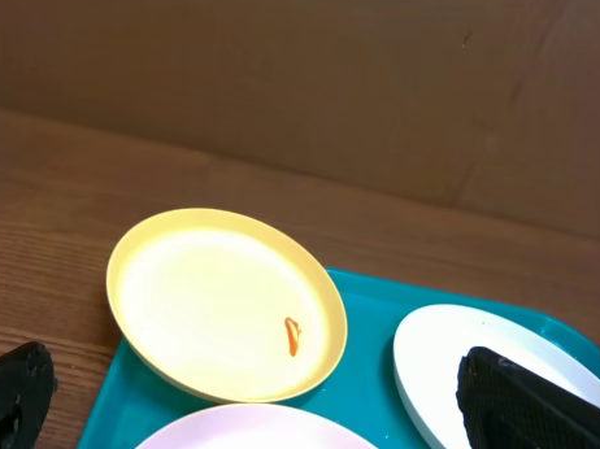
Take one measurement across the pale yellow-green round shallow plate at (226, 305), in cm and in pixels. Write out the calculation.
True span ≈ 17.7 cm
Opposite edges: (111, 305), (342, 305)
Span in pixels = 342 − 111 = 231 px
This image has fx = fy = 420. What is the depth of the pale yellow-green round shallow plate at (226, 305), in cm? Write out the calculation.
Distance = focal length × true span ÷ span in pixels = 420 × 17.7 ÷ 231 = 32.2 cm
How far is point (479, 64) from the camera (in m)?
0.533
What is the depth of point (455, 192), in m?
0.634
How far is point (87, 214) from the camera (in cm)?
41.4
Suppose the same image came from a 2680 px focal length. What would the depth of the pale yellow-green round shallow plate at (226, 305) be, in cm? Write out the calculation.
Distance = focal length × true span ÷ span in pixels = 2680 × 17.7 ÷ 231 = 205.4 cm
